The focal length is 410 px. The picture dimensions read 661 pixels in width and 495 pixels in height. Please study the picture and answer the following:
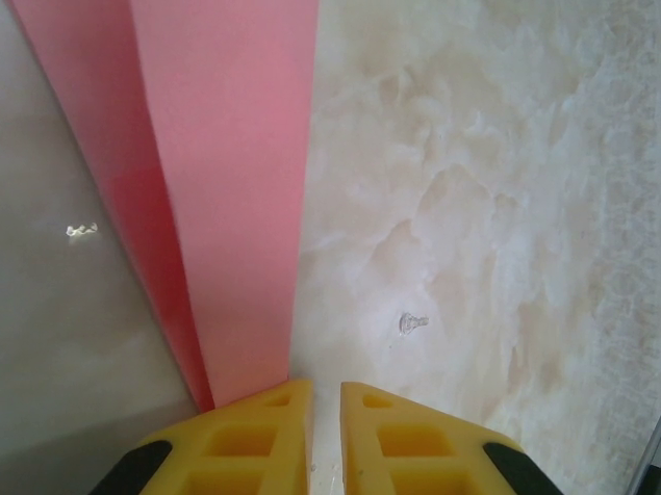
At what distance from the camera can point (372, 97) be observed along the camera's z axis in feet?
0.358

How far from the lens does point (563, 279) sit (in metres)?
0.204

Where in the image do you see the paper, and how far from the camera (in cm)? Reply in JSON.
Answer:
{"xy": [232, 186], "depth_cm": 7.2}

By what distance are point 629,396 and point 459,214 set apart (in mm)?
266

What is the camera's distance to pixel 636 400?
0.315 m

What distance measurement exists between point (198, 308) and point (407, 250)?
6.8cm

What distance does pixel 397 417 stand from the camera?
72mm

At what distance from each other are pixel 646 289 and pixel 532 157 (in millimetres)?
229

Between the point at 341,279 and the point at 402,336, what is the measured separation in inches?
1.22

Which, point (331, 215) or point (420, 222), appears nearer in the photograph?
point (331, 215)

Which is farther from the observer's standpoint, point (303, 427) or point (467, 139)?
point (467, 139)

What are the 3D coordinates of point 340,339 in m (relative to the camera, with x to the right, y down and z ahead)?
(0.003, 0.024, 0.105)

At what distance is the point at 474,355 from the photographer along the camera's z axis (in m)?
0.149

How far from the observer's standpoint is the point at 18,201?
6.0 cm

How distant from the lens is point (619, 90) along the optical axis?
25.5 cm

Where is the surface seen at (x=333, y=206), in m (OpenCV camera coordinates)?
(0.001, -0.010, 0.102)

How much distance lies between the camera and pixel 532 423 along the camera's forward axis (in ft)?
0.612

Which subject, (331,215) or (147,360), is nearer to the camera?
(147,360)
